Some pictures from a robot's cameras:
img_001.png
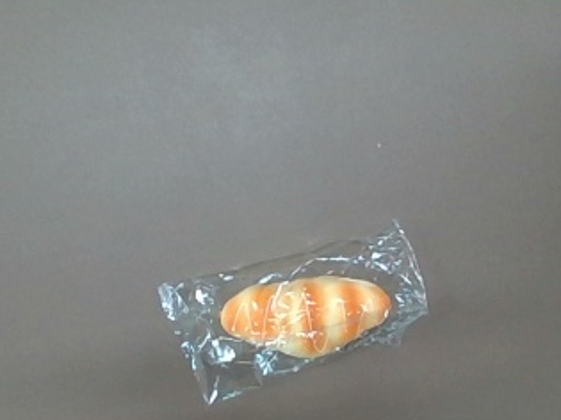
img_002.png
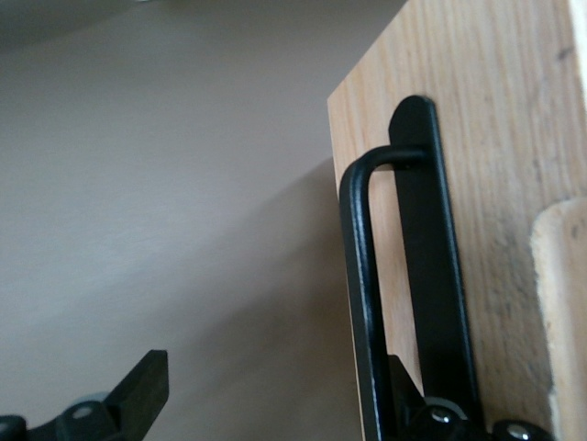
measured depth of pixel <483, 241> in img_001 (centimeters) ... 56
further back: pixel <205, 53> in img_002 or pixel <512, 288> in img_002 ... pixel <205, 53> in img_002
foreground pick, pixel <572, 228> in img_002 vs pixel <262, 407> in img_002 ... pixel <572, 228> in img_002
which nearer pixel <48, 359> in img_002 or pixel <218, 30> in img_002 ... pixel <48, 359> in img_002
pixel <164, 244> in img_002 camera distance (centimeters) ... 35
